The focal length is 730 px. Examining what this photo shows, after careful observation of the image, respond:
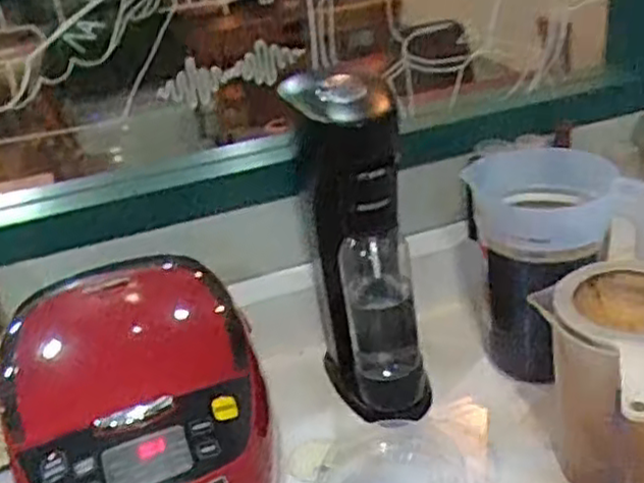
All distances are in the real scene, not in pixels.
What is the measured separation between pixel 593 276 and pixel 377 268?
0.238 meters

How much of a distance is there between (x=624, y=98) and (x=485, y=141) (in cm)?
40.3

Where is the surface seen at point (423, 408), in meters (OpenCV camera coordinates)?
(0.126, 0.207, 0.898)

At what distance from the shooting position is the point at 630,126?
1.064 metres

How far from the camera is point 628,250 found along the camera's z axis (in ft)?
3.559

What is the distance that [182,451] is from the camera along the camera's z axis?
0.646 m

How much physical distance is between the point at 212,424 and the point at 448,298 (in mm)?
518

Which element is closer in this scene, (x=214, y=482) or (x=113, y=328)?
(x=214, y=482)

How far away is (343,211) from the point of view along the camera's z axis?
78.4 centimetres

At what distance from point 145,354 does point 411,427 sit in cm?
35.9

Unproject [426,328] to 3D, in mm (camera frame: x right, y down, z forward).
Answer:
(151, 126, 1042)

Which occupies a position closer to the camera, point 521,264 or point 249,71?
point 521,264

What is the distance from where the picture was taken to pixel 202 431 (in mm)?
652

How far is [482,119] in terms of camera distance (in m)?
1.005

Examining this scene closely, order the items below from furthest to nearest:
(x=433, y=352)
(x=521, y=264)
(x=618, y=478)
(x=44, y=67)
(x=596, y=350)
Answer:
(x=433, y=352) > (x=44, y=67) > (x=521, y=264) > (x=618, y=478) > (x=596, y=350)

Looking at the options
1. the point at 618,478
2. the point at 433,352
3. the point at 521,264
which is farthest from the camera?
the point at 433,352

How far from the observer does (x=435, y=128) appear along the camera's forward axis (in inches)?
38.77

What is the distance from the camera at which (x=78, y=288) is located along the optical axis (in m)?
0.895

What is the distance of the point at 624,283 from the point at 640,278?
0.017 m

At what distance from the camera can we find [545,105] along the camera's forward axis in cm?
101.9

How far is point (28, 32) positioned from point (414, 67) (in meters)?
0.489

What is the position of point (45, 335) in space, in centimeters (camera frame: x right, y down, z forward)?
(-34.7, 11.8, 93.2)

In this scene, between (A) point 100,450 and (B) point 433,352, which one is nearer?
(A) point 100,450
